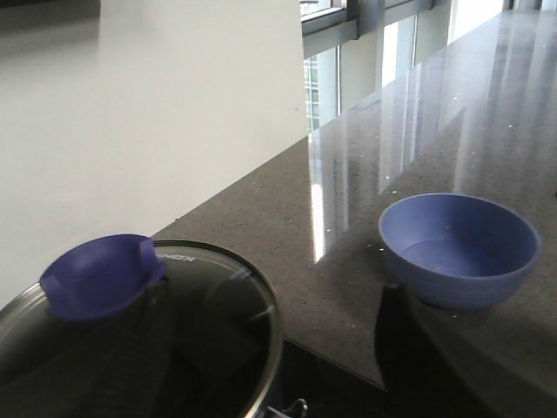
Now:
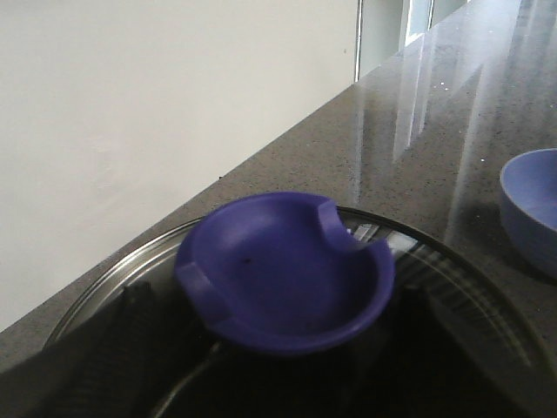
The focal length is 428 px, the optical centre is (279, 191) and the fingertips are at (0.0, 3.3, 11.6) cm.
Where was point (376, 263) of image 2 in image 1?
[153, 274]
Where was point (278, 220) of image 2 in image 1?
[114, 252]
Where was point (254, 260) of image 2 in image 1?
[97, 276]
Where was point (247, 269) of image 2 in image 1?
[91, 281]
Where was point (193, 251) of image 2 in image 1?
[54, 270]
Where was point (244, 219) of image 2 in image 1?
[92, 252]
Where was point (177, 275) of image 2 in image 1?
[43, 283]
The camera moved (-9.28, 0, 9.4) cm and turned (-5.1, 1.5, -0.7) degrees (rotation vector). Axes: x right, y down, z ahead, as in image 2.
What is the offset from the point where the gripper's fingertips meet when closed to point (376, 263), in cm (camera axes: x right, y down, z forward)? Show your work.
Match in image 1: (153, 274)
Lens distortion: small
Without the rotation = (153, 274) rotated by (5.1, -1.5, 0.7) degrees = (142, 234)
Disparity in x = 142 - 376 = -234 px
Pixels from centre = 142 - 279 = -137 px
Depth = (focal length * move right - pixels from centre * move ahead) / disparity = (428 * (-9.28) - (-137) * 9.4) / (-234) = (-3971.84 - (-1287.8)) / (-234) = -2684.04 / (-234) = 11.5 cm
Right of the camera = (x - centre x) * depth / focal length = (376 - 279) * 11.5 / 428 = 2.6 cm
Down from the camera = (y - centre y) * depth / focal length = (263 - 191) * 11.5 / 428 = 1.9 cm
Offset = (right, down, depth) - fingertips = (2.6, 1.9, 11.5) - (0.0, 3.3, 11.6) = (2.6, -1.4, -0.1) cm
Would the fingertips close on that exact spot? maybe
